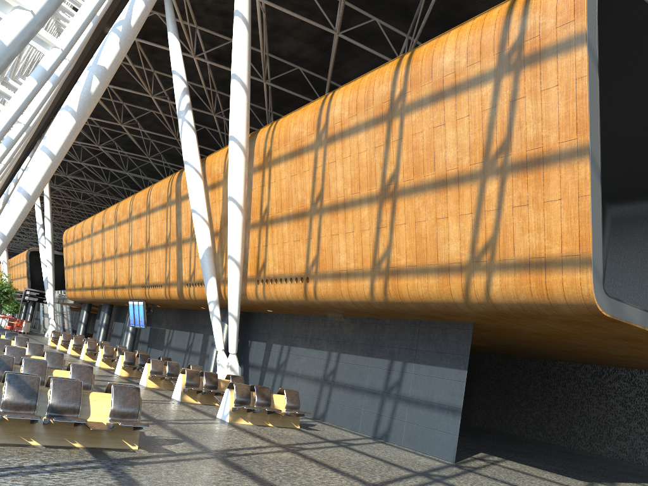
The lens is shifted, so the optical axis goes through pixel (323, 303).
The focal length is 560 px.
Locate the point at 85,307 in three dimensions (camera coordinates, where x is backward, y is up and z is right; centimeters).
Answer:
(-4053, -31, -1736)

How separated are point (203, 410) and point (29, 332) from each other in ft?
133

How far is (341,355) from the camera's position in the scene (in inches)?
620

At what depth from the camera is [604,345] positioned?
12.3 m

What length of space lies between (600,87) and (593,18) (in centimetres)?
420

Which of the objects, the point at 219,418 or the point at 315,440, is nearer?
the point at 315,440

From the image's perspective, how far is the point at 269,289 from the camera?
52.6ft

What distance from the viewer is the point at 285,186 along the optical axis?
49.3 ft

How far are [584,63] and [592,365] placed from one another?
1521 centimetres

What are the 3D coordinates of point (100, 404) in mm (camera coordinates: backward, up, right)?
(-7917, -1426, -3174)

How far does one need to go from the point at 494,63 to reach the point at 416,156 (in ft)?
7.29

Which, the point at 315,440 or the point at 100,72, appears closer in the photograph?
the point at 315,440

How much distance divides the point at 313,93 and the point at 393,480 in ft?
100

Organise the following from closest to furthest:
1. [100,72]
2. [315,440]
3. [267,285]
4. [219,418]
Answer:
[315,440], [219,418], [100,72], [267,285]

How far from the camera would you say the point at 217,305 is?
60.2 feet

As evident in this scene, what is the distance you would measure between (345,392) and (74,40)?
11.6 metres

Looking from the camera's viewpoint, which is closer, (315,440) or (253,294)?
(315,440)

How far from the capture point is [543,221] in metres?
8.76

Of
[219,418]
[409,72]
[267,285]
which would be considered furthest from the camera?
[267,285]

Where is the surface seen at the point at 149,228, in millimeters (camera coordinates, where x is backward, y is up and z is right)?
(-24586, 3297, -7683)

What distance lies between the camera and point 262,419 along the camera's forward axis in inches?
508

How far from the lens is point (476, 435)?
63.8 feet

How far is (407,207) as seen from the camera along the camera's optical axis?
11228 mm
